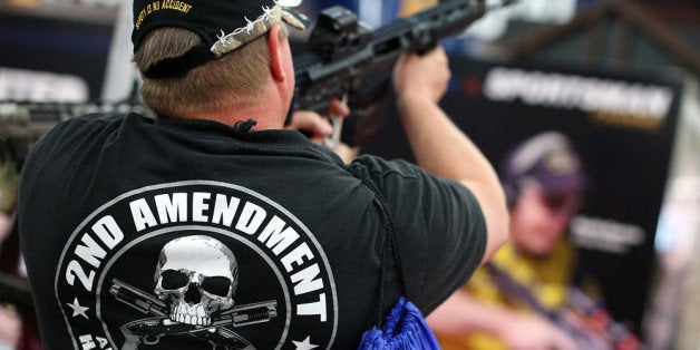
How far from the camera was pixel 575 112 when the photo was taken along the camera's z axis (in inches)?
139

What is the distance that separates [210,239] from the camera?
1.09 m

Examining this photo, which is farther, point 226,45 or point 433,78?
point 433,78

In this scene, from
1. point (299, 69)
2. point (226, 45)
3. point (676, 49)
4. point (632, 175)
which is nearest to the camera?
point (226, 45)

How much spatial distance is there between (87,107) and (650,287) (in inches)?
104

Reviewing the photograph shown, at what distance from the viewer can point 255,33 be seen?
1.09 m

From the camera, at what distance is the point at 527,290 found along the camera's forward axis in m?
3.57

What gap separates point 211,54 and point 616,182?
2732mm

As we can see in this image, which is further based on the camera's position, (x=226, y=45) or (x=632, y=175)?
(x=632, y=175)

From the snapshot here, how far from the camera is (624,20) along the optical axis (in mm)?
4539

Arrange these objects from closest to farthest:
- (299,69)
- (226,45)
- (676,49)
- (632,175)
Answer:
(226,45)
(299,69)
(632,175)
(676,49)

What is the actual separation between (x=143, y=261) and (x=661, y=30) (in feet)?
13.4

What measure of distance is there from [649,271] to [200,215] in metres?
2.78

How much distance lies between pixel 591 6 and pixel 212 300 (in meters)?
4.22

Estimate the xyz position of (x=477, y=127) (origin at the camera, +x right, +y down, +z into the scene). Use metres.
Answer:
(0.55, -0.21, 3.58)

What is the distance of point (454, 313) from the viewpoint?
3615mm

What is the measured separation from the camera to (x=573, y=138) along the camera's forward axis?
11.6 ft

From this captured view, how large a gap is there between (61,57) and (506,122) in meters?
2.09

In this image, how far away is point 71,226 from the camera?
113 cm

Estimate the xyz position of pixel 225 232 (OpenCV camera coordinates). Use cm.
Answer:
(-16, 8, 108)

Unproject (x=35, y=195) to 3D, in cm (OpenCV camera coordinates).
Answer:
(-45, 3, 118)

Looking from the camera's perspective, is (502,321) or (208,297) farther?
(502,321)

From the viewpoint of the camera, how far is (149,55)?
3.62 feet
